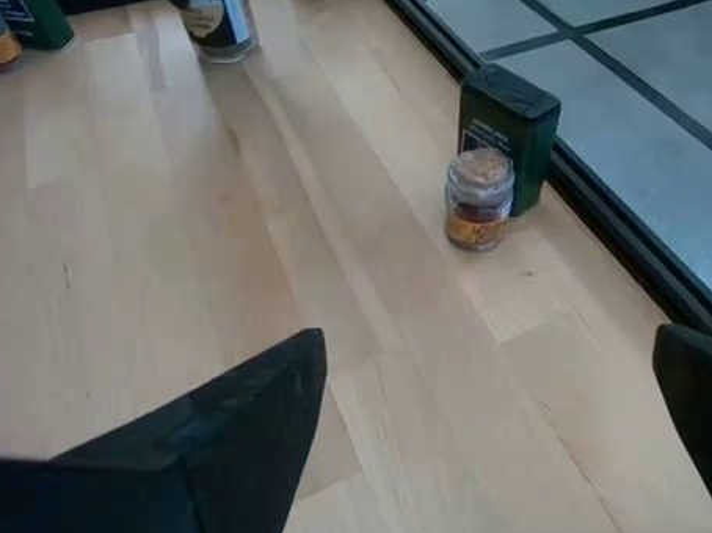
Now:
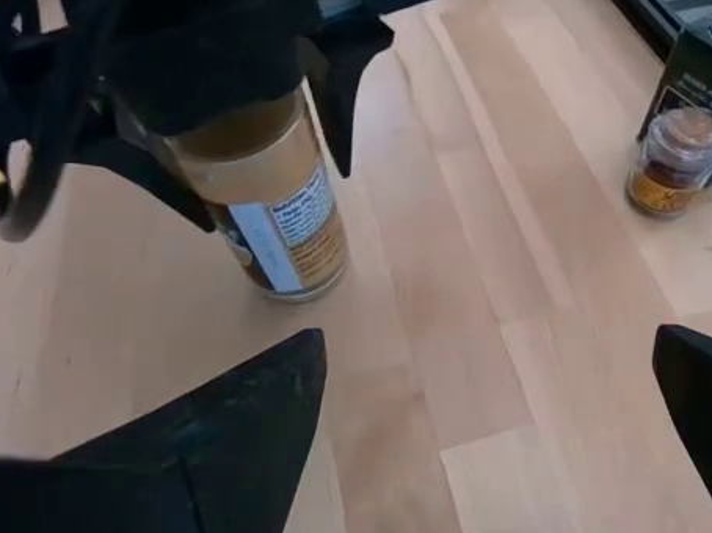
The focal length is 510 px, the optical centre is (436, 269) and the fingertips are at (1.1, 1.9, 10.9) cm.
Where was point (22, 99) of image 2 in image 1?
out of view
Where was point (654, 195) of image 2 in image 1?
[464, 231]
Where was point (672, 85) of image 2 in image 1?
[467, 129]
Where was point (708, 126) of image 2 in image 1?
[495, 164]
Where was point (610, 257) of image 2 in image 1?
[434, 295]
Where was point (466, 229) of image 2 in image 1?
[295, 288]
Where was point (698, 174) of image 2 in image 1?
[498, 207]
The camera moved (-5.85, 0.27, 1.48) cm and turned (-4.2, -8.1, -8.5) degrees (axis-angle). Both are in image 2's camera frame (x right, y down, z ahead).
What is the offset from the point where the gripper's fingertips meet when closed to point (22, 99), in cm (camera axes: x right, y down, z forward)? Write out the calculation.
Match in image 1: out of view, so can't triangulate
Depth: about 16.0 cm
Right of the camera = (x - centre x) * depth / focal length = (22 - 436) * 16.0 / 510 = -13.0 cm
Down from the camera = (y - centre y) * depth / focal length = (99 - 269) * 16.0 / 510 = -5.3 cm
From the fingertips = (right, down, depth) - fingertips = (-13.0, -5.3, 16.0) - (1.1, 1.9, 10.9) = (-14.1, -7.2, 5.1) cm
Between the fingers? no
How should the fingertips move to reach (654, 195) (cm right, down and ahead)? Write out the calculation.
Match in image 1: (464, 231)
Lens distortion: small
With the camera's turn undone = (464, 231) rotated by (4.2, 8.1, 8.5) degrees = (546, 202)
Disparity in x = 546 - 654 = -108 px
Pixels from centre = 546 - 436 = 110 px
Depth = (focal length * move right - pixels from centre * move ahead) / disparity = (510 * (-5.85) - 110 * 1.48) / (-108) = (-2983.5 - 162.8) / (-108) = -3146.3 / (-108) = 29.1 cm
Right of the camera = (x - centre x) * depth / focal length = (654 - 436) * 29.1 / 510 = 12.4 cm
Down from the camera = (y - centre y) * depth / focal length = (195 - 269) * 29.1 / 510 = -4.2 cm
From the fingertips = (right, down, depth) - fingertips = (12.4, -4.2, 29.1) - (1.1, 1.9, 10.9) = (11.3, -6.1, 18.2) cm
Between the fingers? no
